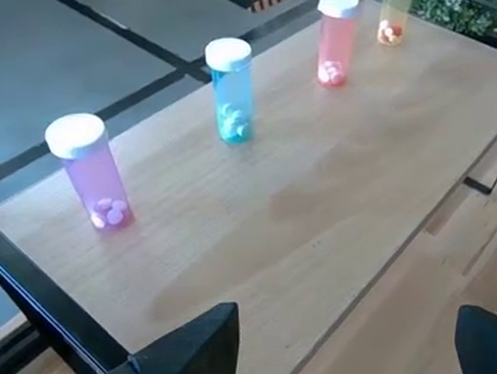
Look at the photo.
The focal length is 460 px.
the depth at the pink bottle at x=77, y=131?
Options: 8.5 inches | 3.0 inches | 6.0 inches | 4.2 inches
8.5 inches
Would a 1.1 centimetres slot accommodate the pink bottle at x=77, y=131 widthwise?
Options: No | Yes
No
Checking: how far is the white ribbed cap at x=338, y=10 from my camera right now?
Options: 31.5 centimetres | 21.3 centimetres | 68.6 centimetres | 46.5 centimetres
31.5 centimetres
